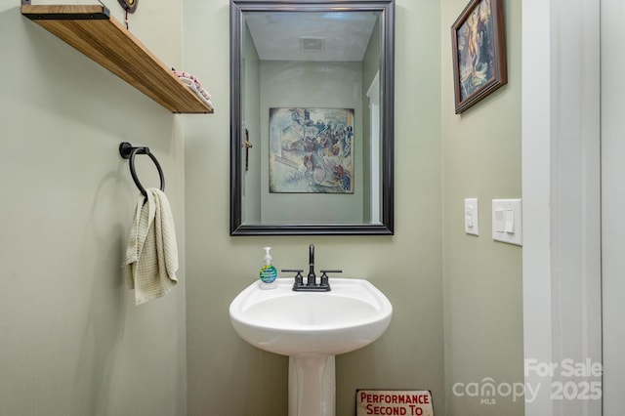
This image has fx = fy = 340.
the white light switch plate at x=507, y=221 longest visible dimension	4.7 inches
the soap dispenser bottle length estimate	5.9 inches
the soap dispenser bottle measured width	2.5 inches
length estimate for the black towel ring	7.0 inches
